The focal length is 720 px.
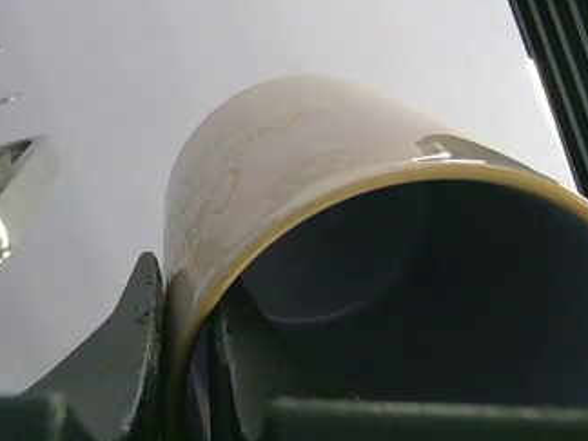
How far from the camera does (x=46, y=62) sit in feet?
2.82

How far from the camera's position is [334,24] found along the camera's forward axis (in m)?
0.90

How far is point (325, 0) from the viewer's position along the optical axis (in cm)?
89.6

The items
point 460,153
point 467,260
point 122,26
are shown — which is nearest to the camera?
point 460,153

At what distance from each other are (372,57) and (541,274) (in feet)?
2.57

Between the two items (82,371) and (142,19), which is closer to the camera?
(82,371)

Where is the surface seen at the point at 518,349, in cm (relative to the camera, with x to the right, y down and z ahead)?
(4.8, 2.8, 16.4)

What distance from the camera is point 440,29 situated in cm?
91.5

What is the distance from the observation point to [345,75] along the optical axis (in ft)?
2.96

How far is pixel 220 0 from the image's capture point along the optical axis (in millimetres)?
881

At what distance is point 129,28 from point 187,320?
2.714 ft

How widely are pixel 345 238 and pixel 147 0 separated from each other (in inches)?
29.75

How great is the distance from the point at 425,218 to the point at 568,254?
5.4 centimetres

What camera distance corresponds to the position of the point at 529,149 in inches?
36.79

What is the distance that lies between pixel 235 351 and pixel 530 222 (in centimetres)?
8.7

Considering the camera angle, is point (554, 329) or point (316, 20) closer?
point (554, 329)

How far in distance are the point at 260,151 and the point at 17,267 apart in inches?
31.94

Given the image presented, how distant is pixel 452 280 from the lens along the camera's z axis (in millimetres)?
185

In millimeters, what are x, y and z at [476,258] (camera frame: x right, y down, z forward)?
(43, 9, 177)

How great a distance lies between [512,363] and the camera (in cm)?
16.4

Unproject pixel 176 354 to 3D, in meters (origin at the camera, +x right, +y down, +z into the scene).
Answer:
(-0.018, 0.020, 0.106)

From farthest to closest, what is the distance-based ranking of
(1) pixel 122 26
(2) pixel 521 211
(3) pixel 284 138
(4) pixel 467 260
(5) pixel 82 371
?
1. (1) pixel 122 26
2. (4) pixel 467 260
3. (2) pixel 521 211
4. (3) pixel 284 138
5. (5) pixel 82 371

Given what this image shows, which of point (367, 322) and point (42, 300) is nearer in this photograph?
point (367, 322)
